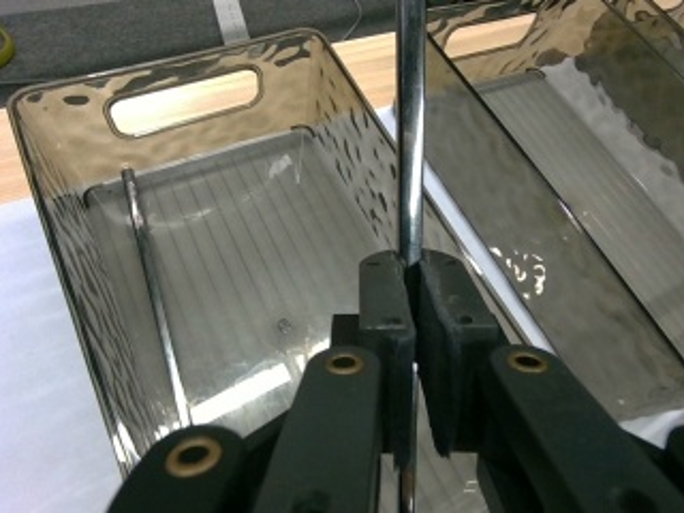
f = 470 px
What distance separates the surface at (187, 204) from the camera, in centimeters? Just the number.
28.6
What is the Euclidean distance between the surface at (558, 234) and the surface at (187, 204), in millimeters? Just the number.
212
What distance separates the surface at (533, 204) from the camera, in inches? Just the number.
9.5
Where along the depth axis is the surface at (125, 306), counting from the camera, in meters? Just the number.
0.252
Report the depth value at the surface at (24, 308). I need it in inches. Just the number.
9.8
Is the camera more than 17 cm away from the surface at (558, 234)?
Yes
